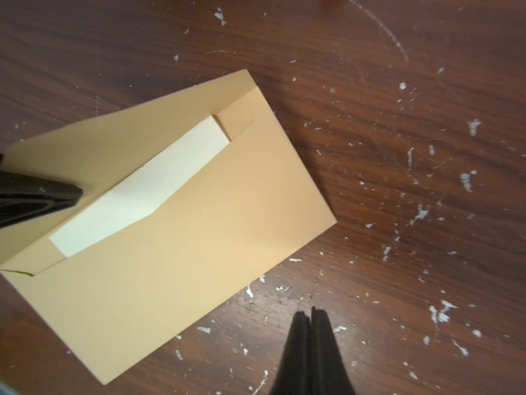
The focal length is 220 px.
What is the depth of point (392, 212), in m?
0.182
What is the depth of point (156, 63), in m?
0.235
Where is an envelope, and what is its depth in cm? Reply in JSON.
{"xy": [118, 291], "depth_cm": 18.4}
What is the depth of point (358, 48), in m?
0.203
